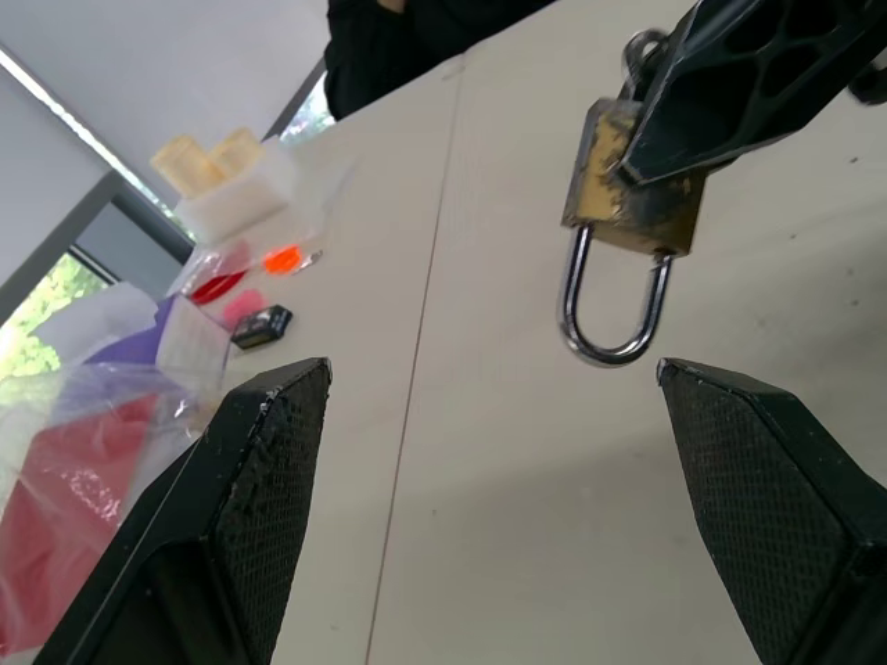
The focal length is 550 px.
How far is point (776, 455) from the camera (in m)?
0.067
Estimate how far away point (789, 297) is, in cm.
21.9
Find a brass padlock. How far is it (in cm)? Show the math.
Location: (652, 218)
Endpoints: (561, 220), (690, 250)
Apparent size = √((690 − 561)² + (250 − 220)²) = 132 px
Real size ≈ 2.3 cm
Depth = focal length × real size ÷ apparent size = 550 × 2.3 ÷ 132 = 9.6 cm
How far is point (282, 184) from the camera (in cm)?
58.5
